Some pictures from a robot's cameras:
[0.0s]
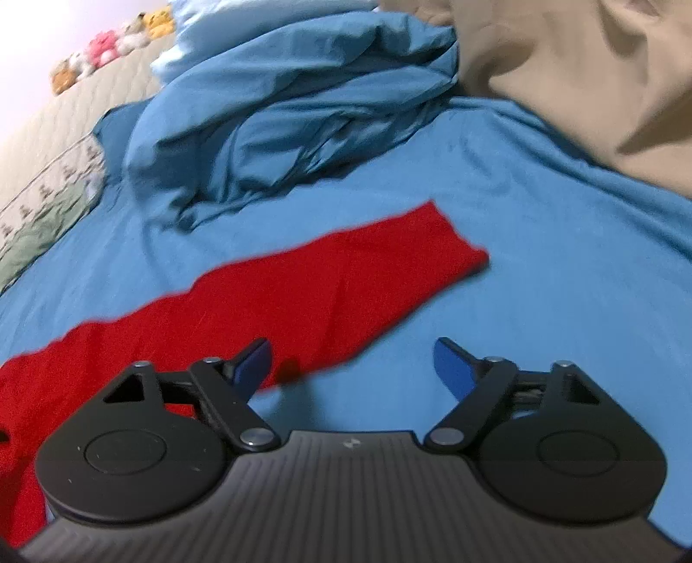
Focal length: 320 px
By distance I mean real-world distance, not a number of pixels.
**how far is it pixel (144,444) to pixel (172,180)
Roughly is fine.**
approximately 16 inches

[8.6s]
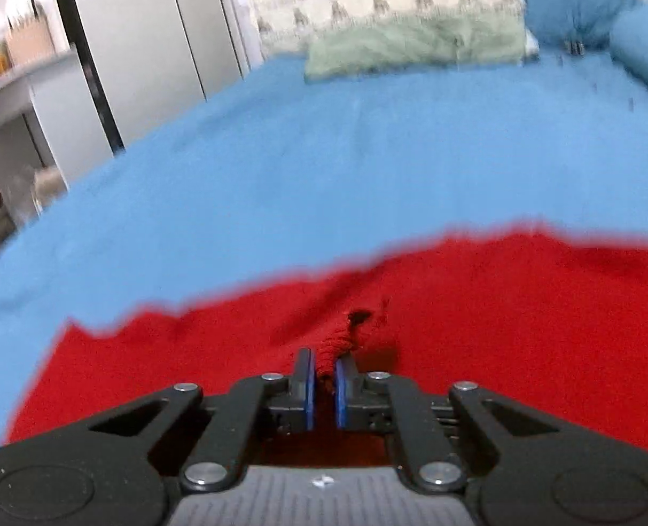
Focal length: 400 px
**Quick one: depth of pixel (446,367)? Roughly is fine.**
approximately 9 inches

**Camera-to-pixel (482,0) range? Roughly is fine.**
approximately 40 inches

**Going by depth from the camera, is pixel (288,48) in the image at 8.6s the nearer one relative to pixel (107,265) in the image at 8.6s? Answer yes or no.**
no

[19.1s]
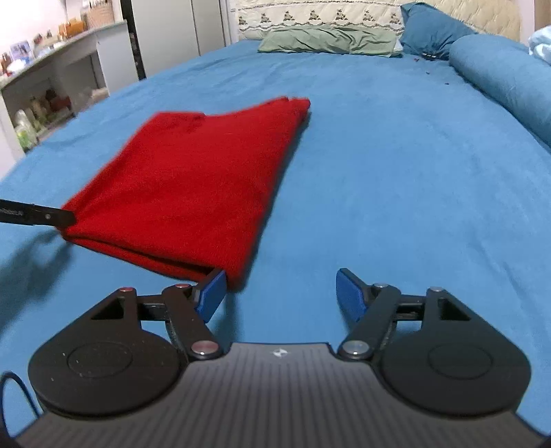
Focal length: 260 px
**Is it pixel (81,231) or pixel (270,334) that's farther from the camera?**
pixel (81,231)

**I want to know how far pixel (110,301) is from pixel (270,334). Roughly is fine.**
approximately 4 inches

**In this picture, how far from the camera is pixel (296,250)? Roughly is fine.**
approximately 8 inches

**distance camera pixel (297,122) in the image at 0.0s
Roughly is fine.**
approximately 15 inches

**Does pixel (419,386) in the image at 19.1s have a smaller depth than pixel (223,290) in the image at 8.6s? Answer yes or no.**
yes

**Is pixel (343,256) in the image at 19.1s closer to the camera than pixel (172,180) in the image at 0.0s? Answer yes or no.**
yes

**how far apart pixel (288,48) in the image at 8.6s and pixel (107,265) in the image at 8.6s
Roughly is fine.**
approximately 43 inches

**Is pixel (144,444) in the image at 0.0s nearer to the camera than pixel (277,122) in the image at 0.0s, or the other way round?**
pixel (144,444) in the image at 0.0s

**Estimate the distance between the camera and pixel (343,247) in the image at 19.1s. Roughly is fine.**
approximately 8 inches

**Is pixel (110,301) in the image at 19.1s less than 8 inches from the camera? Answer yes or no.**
yes

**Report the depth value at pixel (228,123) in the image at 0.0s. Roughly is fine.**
approximately 14 inches

